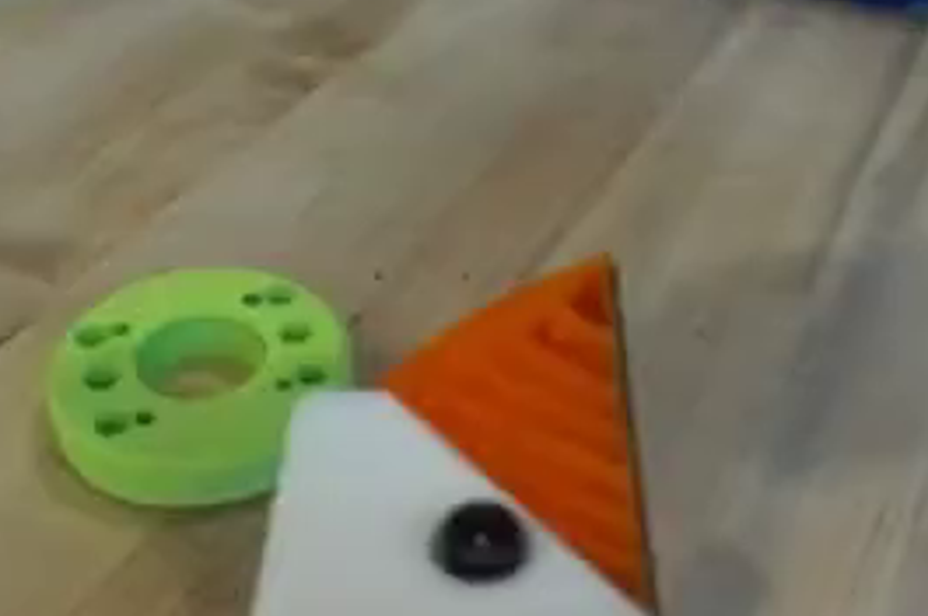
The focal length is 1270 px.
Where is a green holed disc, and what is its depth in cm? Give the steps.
Location: (194, 355)
Edge pixels: (47, 388), (344, 388)
Apparent span = 344 - 47 = 297 px
Actual span: about 8.7 cm
Distance from the camera = focal length * actual span / apparent span = 1270 * 8.7 / 297 = 37.2 cm
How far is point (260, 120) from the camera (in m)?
0.535
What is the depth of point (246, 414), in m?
0.372
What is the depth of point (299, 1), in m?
0.621
